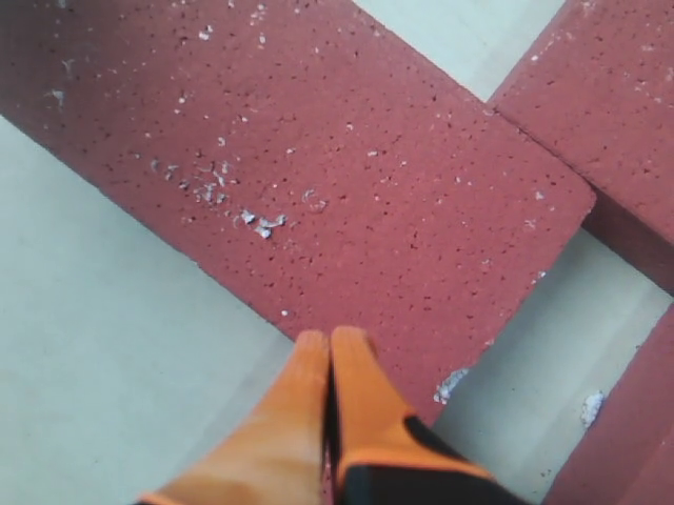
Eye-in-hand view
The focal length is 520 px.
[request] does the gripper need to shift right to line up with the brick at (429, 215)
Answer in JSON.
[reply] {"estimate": true}
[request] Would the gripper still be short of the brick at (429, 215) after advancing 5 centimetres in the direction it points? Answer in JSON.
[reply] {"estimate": true}
